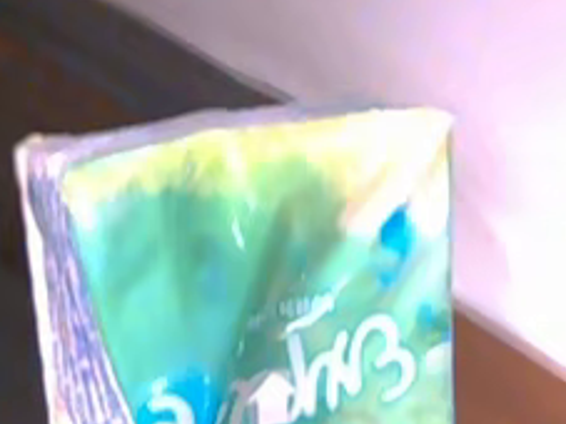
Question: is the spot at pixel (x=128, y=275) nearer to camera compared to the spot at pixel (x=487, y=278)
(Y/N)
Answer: Y

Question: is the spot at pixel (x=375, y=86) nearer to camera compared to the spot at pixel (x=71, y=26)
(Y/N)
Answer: N

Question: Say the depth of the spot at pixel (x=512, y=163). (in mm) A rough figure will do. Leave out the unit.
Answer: 606

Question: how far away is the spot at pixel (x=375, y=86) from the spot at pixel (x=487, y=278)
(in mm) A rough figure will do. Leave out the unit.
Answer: 196

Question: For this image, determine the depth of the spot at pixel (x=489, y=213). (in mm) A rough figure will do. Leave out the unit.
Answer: 645

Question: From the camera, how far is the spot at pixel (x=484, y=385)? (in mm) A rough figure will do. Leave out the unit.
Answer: 696

